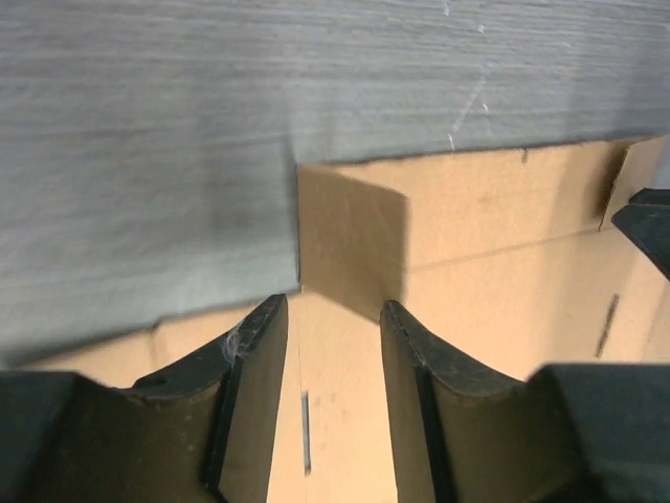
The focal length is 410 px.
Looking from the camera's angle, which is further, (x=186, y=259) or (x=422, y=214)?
(x=422, y=214)

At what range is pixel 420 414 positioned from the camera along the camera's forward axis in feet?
0.242

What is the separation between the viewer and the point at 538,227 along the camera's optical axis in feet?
0.810

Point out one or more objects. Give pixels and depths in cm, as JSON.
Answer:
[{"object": "cardboard", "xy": [492, 241], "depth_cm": 23.5}]

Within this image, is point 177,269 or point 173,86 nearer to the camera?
point 173,86

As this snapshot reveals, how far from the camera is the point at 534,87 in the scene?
0.206m

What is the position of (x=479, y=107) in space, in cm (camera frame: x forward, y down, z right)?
(19.7, -7.0, 7.0)

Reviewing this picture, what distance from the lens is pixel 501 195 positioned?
225 millimetres

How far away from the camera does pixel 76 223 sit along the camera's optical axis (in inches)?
5.69

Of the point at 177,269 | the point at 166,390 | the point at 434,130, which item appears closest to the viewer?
the point at 166,390

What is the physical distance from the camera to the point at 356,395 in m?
0.235

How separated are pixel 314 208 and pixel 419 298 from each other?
89 millimetres

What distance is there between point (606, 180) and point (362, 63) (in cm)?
18.7

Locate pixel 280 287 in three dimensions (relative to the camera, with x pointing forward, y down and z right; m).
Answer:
(0.188, 0.016, -0.025)

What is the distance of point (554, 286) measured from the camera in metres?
0.276

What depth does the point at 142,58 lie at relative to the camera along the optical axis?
13.5 centimetres

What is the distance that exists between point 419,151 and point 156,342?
0.474 ft

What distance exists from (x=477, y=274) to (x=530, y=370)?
0.375 feet
